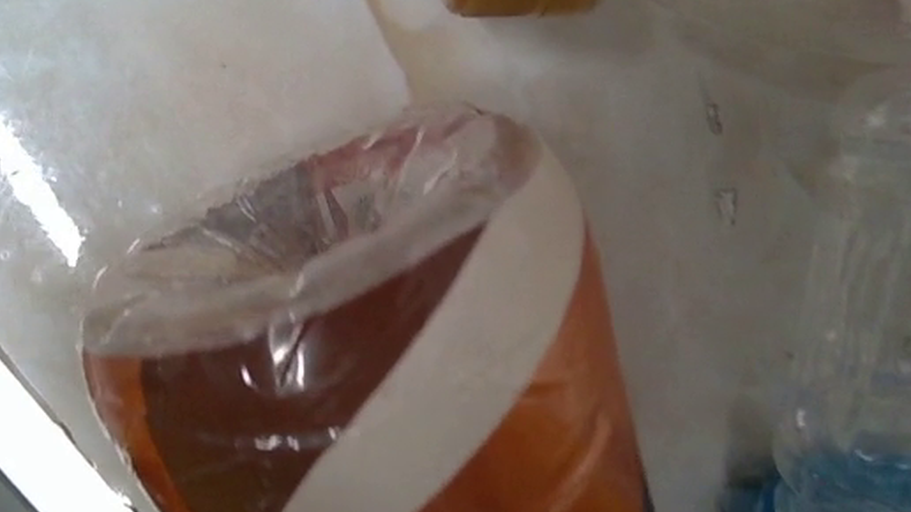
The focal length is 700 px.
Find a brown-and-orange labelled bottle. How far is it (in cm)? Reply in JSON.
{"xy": [355, 375], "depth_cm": 5.6}
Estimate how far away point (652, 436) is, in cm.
13.4
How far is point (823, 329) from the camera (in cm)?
13.2
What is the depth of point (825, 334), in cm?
13.2
